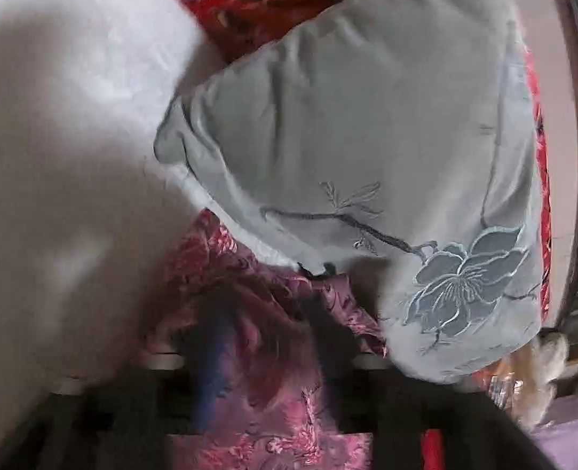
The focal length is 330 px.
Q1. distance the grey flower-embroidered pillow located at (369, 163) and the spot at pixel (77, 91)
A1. 8 inches

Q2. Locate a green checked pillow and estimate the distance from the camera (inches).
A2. Can't see any green checked pillow

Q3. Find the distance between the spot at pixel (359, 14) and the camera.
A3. 7 inches

